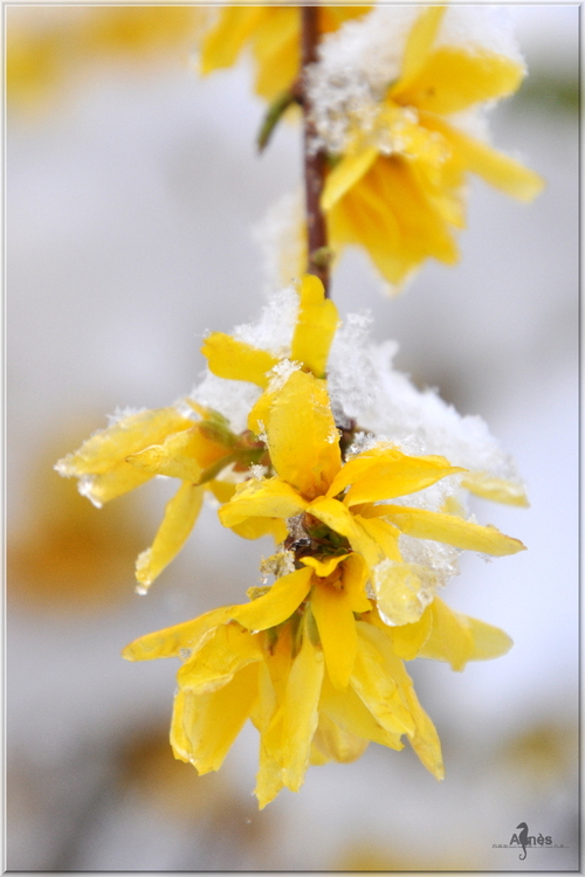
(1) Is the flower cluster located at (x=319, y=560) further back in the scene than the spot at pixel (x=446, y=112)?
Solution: No
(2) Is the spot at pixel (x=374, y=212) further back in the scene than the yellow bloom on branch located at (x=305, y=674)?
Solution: Yes
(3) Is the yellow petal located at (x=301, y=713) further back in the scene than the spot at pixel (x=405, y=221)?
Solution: No
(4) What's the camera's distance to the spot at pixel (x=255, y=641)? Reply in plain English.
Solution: From the lens, the spot at pixel (x=255, y=641) is about 95 millimetres away.
